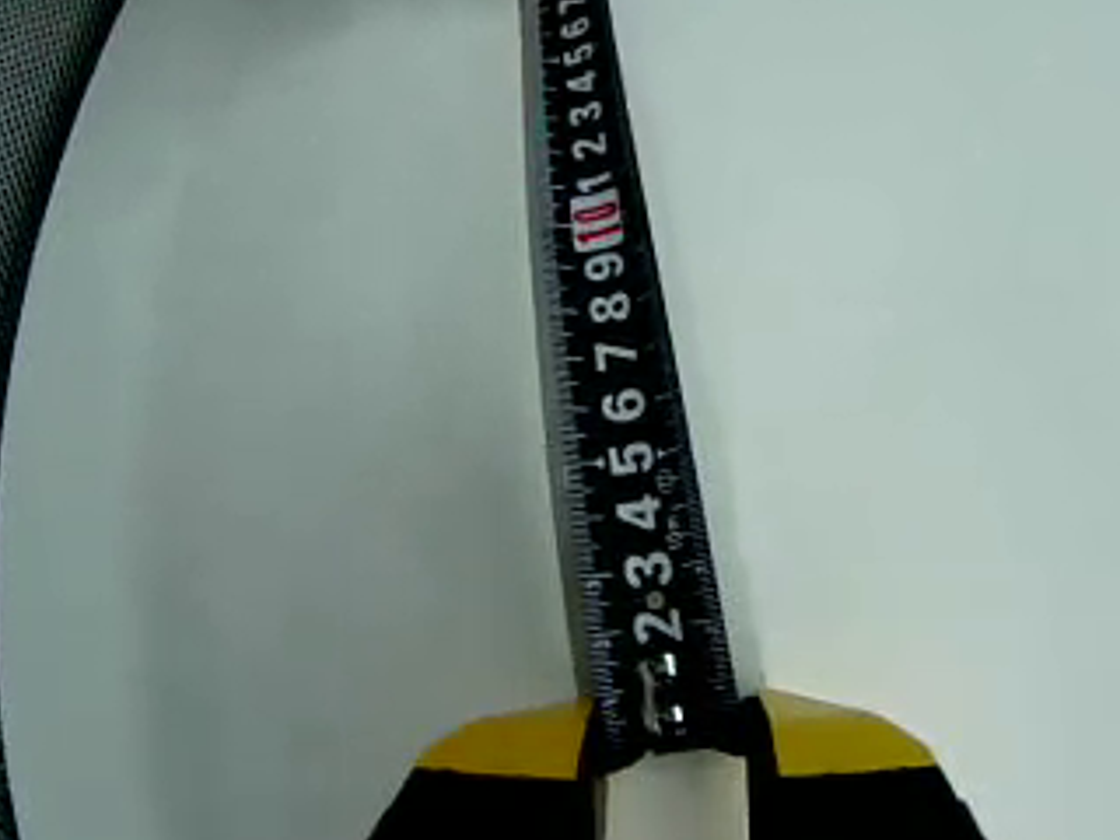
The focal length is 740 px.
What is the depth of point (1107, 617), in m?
0.129
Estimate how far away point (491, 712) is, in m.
0.127
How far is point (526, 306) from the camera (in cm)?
15.7
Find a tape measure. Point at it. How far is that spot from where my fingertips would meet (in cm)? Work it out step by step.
Where the fingertips would meet: at (673, 692), depth ~ 12.5 cm
Tape measure: at (631, 509), depth ~ 12.6 cm
Ahead = object depth - fingertip depth = 12.6 - 12.5 = 0.1 cm
Right of the fingertips ~ -0.7 cm
Down from the fingertips ~ -3.5 cm
Distance = sqrt(ahead**2 + right**2 + down**2) = sqrt(0.1**2 + (-0.7)**2 + (-3.5)**2) = 3.6 cm
